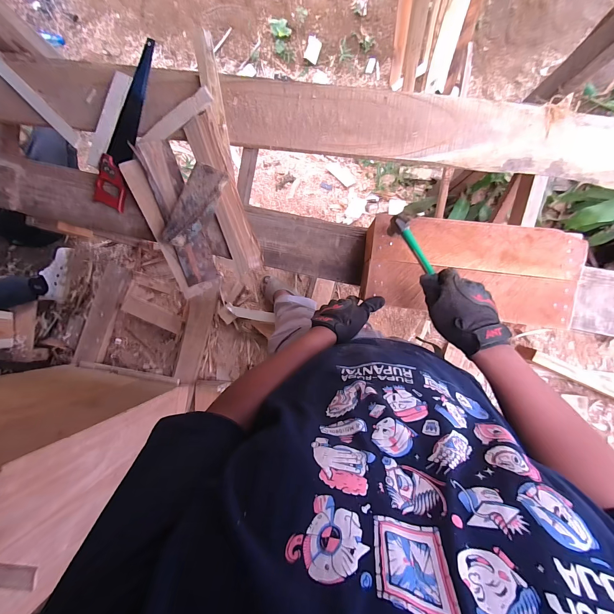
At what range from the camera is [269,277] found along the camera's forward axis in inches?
56.33

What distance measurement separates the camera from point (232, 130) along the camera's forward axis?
2.606ft

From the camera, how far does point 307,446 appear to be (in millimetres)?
239

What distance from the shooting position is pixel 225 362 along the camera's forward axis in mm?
1473

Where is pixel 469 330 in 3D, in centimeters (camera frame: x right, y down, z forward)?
(23.0, 3.3, 41.2)

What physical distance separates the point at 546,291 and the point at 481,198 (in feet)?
3.13

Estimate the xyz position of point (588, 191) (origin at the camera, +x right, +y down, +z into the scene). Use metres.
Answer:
(1.187, -0.486, 1.233)

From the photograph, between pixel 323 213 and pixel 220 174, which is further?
pixel 323 213

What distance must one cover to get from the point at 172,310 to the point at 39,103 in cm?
90.1

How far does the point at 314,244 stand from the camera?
0.78m

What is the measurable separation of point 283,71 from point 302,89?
164.5cm

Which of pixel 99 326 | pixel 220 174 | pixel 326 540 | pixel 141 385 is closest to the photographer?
pixel 326 540

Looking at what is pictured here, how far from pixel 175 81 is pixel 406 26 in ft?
5.21

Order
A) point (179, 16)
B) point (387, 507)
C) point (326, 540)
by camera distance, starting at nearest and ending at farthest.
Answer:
point (326, 540) → point (387, 507) → point (179, 16)

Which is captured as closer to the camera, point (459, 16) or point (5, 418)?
point (5, 418)

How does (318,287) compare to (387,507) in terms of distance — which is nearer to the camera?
(387,507)

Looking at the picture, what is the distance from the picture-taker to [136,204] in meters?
0.80

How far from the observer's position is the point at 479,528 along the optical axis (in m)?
0.19

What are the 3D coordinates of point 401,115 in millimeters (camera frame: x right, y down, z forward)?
(246, -496, 757)

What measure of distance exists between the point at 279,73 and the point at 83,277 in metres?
1.82

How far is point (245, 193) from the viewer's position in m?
0.85

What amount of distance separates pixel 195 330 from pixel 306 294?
56.9 cm

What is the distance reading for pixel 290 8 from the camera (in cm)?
192.8
